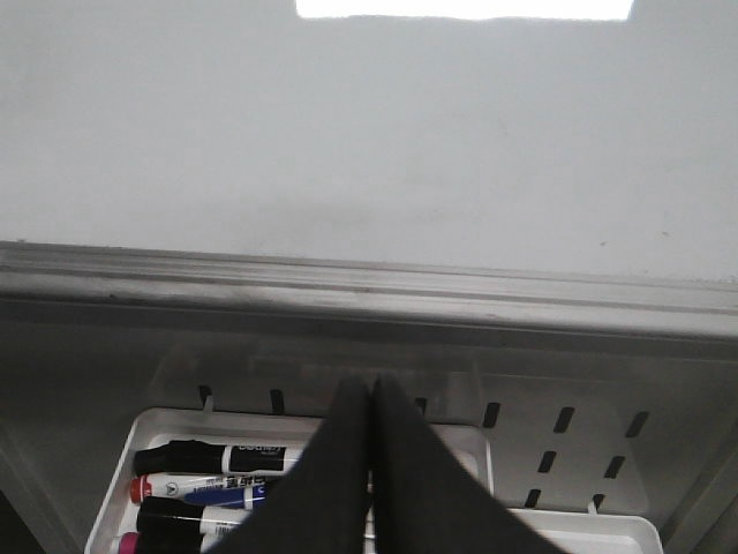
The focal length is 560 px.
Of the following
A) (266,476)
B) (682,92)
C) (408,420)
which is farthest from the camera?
(266,476)

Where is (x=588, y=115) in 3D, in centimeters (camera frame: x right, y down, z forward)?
(7.6, -5.2, 20.0)

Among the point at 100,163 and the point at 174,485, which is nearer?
the point at 100,163

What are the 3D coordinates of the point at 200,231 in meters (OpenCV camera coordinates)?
(-0.063, -0.012, 0.205)

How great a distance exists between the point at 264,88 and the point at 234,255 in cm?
6.2

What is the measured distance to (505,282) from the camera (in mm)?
197

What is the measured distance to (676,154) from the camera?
0.20 meters

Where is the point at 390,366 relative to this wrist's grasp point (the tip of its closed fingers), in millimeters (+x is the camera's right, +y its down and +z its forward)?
(8, 19, 168)

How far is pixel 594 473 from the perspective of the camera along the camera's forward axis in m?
0.34

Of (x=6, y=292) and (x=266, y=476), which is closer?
(x=6, y=292)

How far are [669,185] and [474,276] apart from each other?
0.243 ft

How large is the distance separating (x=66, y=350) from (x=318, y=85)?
202 mm

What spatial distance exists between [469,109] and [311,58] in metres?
0.06

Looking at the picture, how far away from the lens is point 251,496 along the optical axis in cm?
29.4

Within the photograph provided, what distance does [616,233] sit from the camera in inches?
7.80

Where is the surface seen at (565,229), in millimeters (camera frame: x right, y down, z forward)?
(67, -13, 199)

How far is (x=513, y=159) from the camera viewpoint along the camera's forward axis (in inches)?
7.92

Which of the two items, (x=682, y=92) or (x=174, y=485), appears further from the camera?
(x=174, y=485)

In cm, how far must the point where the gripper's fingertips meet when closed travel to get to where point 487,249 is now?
9.9

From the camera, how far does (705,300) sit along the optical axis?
0.20 metres

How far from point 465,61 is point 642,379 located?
0.18 m

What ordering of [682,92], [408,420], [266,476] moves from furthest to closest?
[266,476]
[682,92]
[408,420]

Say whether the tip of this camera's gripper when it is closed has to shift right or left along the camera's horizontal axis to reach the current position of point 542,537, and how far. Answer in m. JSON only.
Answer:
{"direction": "right", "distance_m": 0.018}

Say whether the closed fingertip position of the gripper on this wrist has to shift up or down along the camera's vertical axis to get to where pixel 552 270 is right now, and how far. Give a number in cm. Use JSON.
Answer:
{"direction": "up", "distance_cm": 3.0}

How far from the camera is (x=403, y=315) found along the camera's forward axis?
196mm

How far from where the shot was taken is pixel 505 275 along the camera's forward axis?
0.650 feet

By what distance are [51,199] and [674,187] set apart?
0.726ft
